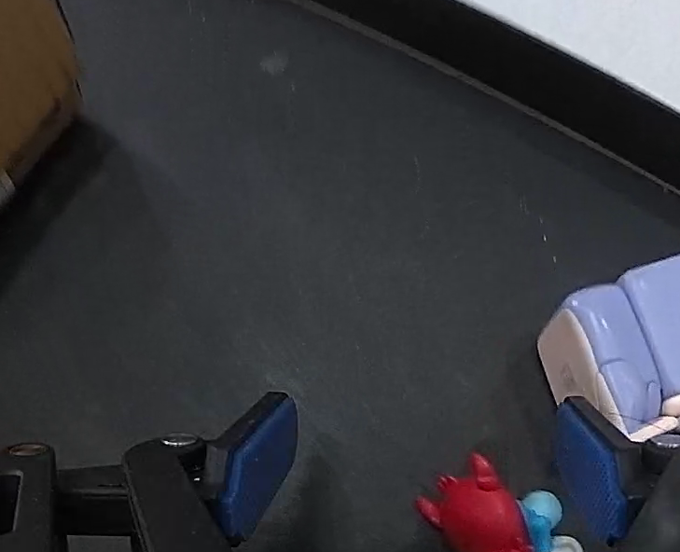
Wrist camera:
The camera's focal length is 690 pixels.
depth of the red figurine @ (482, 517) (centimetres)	15.6
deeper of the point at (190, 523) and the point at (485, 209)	point at (485, 209)
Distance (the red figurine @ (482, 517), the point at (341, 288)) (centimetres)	8.0
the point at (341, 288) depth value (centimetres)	20.6
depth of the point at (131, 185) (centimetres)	22.3
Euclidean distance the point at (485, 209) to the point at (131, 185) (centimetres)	11.6
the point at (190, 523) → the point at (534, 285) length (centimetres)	15.2
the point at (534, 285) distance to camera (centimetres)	20.4
